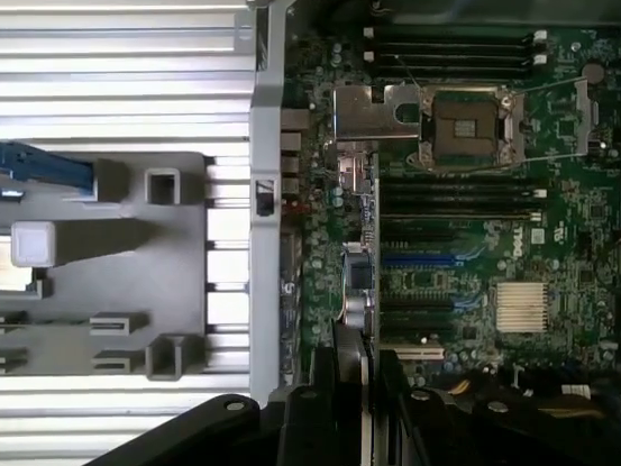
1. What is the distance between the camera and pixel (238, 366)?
Pixel (238, 366) sits about 16.6 inches away.
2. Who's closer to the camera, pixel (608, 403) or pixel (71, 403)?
Pixel (608, 403) is closer to the camera.
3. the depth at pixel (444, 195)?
The depth is 15.1 inches.
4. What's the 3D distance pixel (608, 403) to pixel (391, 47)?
I'd say 13.3 inches.
